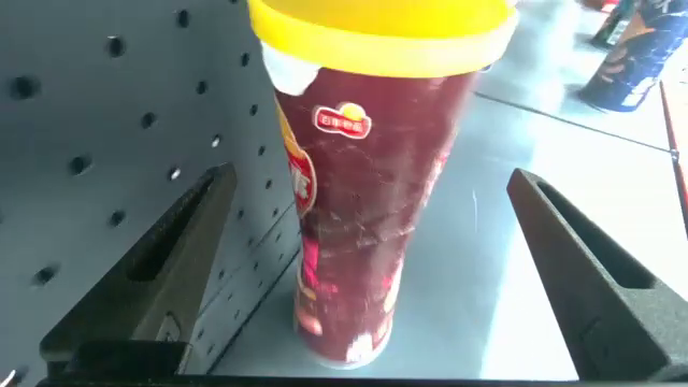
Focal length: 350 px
Q: Pixel [449, 301] or pixel [642, 163], which one's closer?
[A] pixel [642, 163] [B] pixel [449, 301]
A: B
Q: Pixel [574, 338] or pixel [484, 321], which one's closer?
[A] pixel [574, 338] [B] pixel [484, 321]
A: A
Q: Pixel [411, 357] or pixel [153, 254], which one's closer?
[A] pixel [411, 357] [B] pixel [153, 254]
A: B
Q: What's the distance between pixel [484, 321] and pixel [449, 301]?
[A] 0.6 inches [B] 1.0 inches
A: B
Q: Give the 3D distance separating pixel [153, 254] and pixel [574, 338].
[A] 8.6 inches [B] 17.1 inches [C] 2.2 inches [D] 4.3 inches
A: D
Q: Camera distance of pixel [487, 320]?
[A] 2.2 inches [B] 9.7 inches [C] 4.6 inches
A: B
